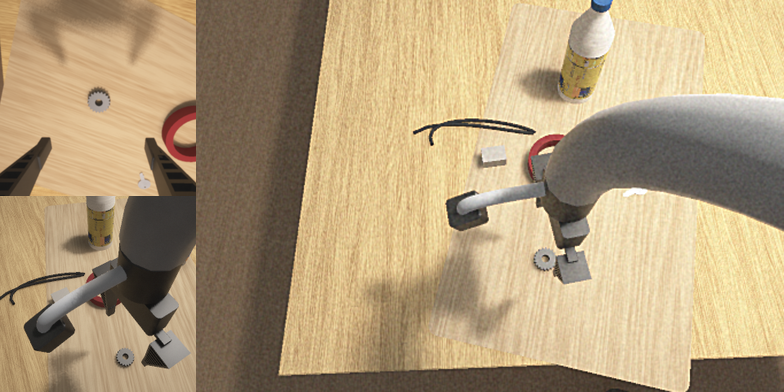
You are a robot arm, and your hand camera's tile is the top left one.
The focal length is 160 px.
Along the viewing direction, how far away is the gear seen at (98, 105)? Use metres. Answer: 0.263
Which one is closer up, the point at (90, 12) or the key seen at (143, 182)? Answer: point at (90, 12)
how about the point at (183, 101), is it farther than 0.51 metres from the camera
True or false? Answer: false
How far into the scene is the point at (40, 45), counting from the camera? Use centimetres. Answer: 24.3
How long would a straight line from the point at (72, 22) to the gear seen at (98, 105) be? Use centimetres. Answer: 12.9
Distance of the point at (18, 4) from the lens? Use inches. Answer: 8.9
